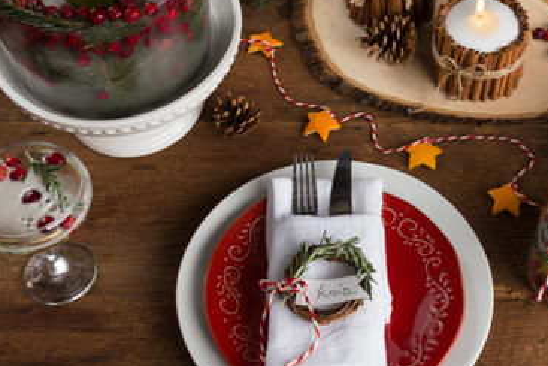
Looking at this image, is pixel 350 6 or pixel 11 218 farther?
pixel 350 6

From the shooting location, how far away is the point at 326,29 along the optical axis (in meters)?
1.14

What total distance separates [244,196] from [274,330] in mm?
210

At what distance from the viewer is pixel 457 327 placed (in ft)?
2.75

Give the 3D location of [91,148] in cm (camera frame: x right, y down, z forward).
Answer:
(-25, -5, 107)

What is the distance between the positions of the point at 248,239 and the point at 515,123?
0.42 m

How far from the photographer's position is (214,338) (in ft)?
2.83

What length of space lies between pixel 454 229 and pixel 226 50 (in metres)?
0.37

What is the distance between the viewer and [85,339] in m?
0.93

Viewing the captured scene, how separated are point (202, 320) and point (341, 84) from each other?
402 mm

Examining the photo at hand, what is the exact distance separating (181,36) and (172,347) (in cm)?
37

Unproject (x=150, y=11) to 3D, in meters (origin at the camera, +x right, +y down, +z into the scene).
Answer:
(-0.13, -0.18, 0.81)

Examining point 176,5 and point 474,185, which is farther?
point 474,185

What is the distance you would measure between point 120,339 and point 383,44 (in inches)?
21.3

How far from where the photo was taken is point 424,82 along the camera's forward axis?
108 centimetres

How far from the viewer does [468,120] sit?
105 centimetres

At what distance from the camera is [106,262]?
0.98 m

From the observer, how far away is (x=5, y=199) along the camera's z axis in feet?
2.94

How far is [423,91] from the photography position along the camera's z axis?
1.08 metres

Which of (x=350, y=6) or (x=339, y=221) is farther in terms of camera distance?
(x=350, y=6)

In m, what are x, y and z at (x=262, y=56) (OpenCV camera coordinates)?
(-0.02, -0.19, 1.14)
